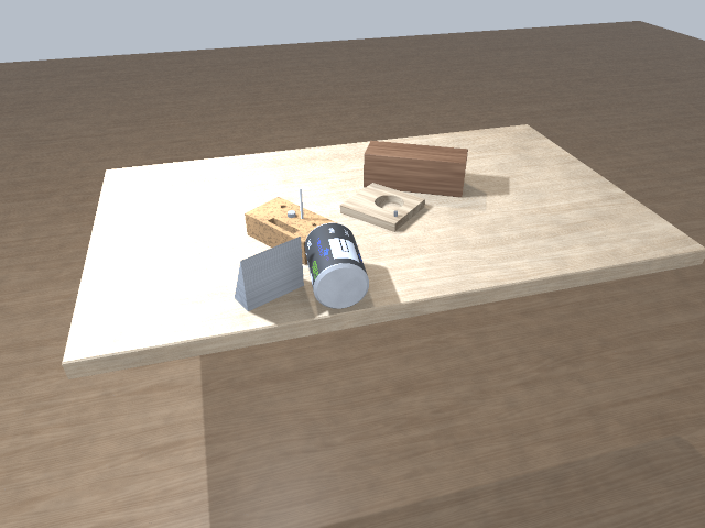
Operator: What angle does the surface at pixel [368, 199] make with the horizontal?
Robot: roughly 1°
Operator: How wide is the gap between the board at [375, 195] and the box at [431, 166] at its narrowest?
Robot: roughly 7 mm
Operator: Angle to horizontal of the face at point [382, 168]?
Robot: roughly 90°
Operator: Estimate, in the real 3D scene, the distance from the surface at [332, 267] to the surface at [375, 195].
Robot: roughly 307 mm
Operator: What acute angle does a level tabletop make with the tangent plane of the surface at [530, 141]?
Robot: roughly 0°
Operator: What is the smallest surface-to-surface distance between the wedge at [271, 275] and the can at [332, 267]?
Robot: roughly 8 mm
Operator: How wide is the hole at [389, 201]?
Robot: roughly 51 mm
